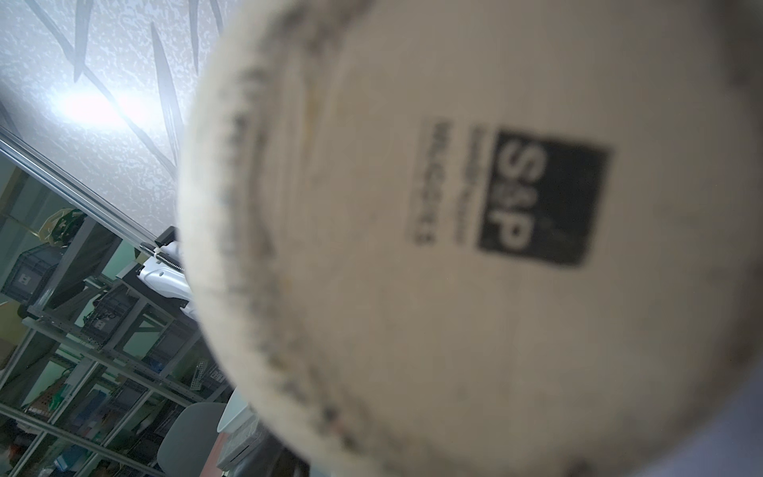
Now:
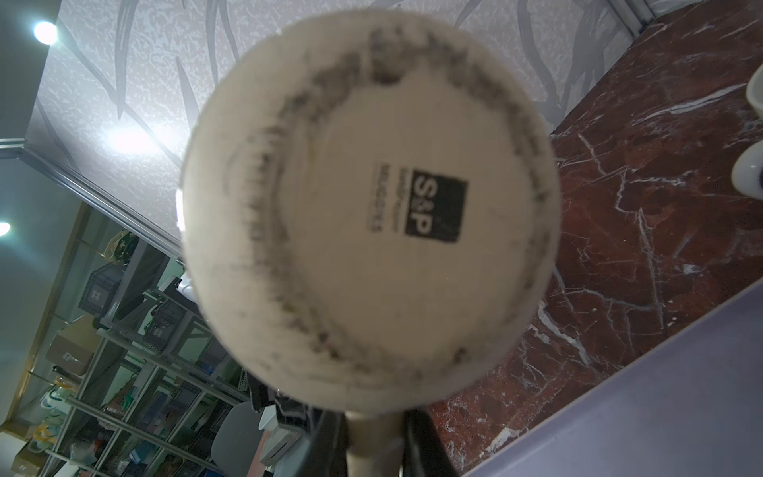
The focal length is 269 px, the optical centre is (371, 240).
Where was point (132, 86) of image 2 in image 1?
[94, 46]
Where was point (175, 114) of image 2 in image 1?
[145, 84]
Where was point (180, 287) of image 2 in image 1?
[142, 275]
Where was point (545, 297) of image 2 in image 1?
hidden
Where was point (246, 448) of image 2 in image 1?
[198, 452]
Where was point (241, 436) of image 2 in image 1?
[193, 439]
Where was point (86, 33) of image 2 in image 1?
out of view
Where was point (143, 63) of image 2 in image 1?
[111, 23]
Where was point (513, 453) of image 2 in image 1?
hidden
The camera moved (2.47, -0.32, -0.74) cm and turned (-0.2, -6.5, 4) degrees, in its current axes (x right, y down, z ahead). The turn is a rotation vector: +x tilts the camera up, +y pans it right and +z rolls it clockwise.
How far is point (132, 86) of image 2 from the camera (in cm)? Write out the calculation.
Match in image 1: (94, 46)
Lens distortion: small, but non-square pixels can throw off triangulation
Depth by eye ~ 60.0 cm
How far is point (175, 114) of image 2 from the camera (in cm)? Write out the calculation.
Match in image 1: (145, 84)
Lens distortion: small, but non-square pixels can throw off triangulation
Depth by eye ~ 62.0 cm
